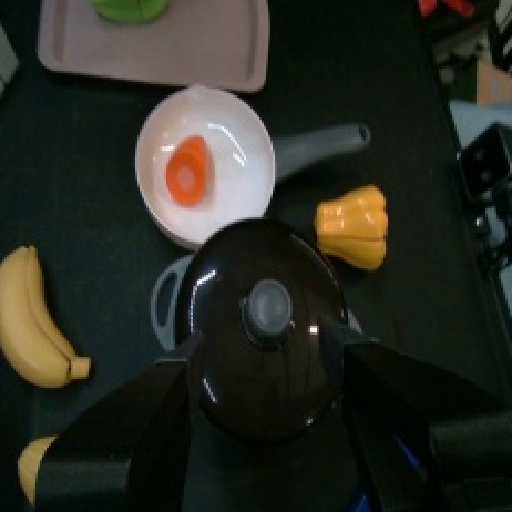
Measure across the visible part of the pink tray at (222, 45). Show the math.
Real size ≈ 22.2 cm
Edge pixels: (38, 45), (267, 45)
Size in pixels = 267 - 38 = 229 px
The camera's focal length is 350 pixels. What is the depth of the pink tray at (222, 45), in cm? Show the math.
Depth = focal length * real size / size in pixels = 350 * 22.2 / 229 = 33.9 cm
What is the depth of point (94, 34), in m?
0.34
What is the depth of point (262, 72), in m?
0.36
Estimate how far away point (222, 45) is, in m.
0.37
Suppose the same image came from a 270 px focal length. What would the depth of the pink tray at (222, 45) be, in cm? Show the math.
Depth = focal length * real size / size in pixels = 270 * 22.2 / 229 = 26.2 cm
